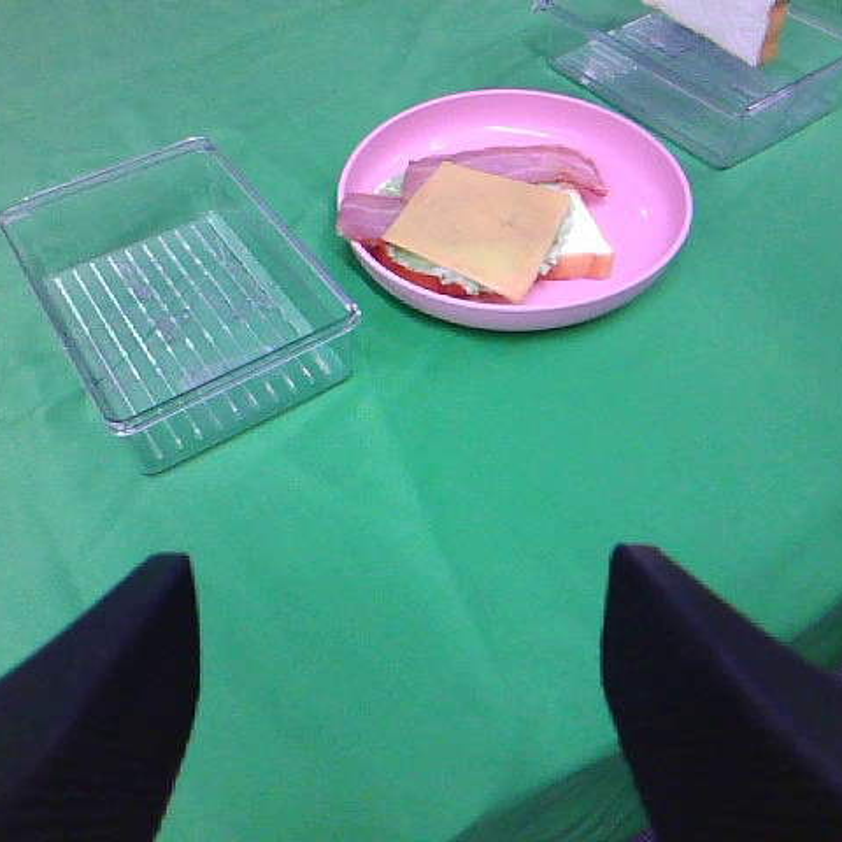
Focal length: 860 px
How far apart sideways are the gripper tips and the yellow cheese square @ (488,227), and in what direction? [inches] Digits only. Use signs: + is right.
+2.3
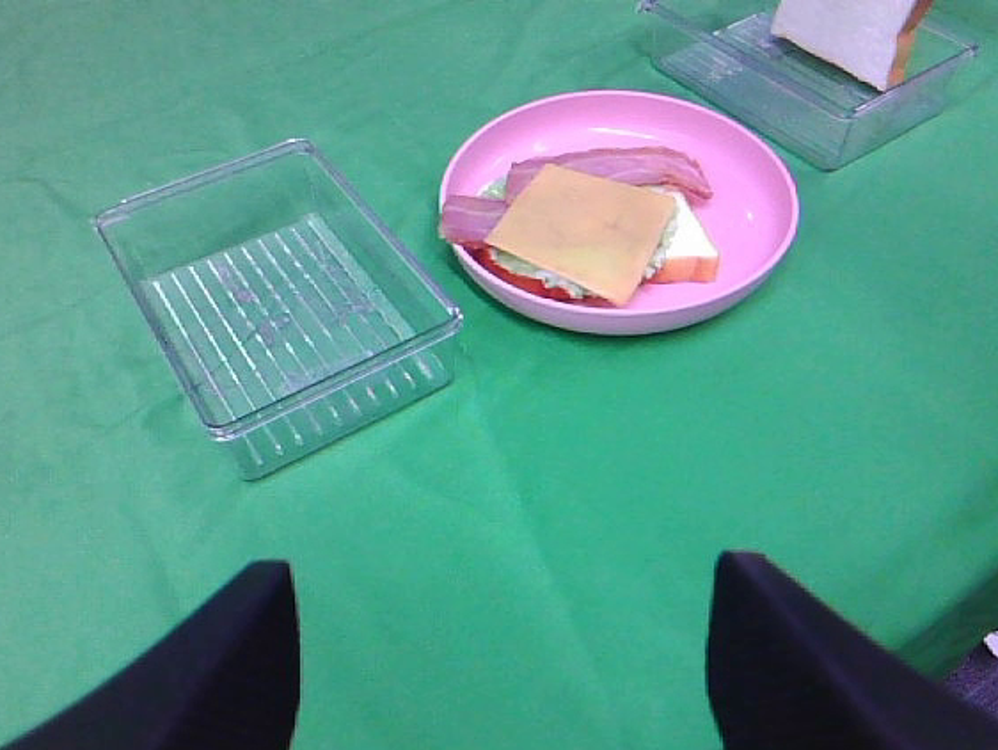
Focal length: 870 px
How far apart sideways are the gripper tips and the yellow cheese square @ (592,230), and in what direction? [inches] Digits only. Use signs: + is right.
+2.3
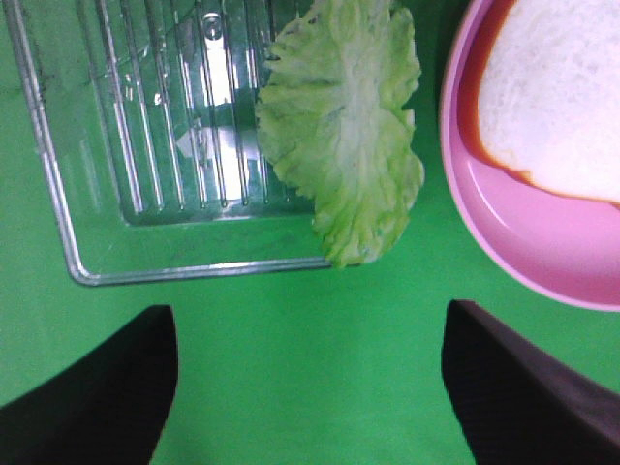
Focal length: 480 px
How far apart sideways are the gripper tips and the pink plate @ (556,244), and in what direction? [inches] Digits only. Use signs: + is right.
+5.2
